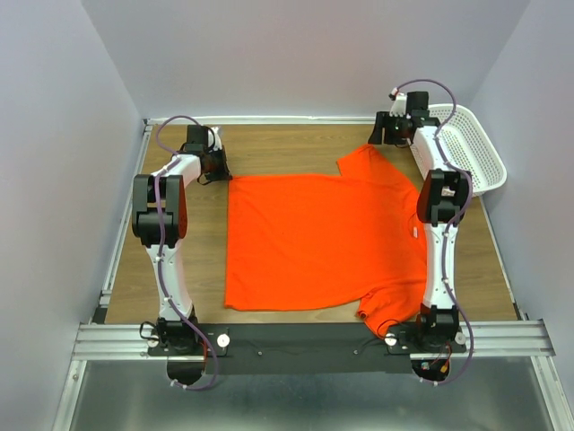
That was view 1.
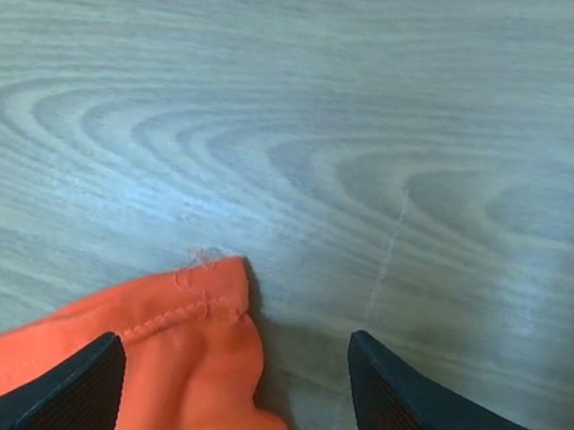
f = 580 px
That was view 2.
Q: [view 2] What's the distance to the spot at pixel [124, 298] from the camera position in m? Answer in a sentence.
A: Along the camera's viewing axis, the spot at pixel [124, 298] is 0.186 meters out.
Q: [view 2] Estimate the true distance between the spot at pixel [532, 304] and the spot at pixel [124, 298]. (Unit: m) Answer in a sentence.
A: A string stretched from the spot at pixel [532, 304] to the spot at pixel [124, 298] would measure 0.124 meters.
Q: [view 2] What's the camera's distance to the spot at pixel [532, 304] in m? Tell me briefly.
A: The depth of the spot at pixel [532, 304] is 0.158 meters.
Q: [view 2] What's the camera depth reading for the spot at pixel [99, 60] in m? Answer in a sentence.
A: The z-distance from the camera to the spot at pixel [99, 60] is 0.191 meters.
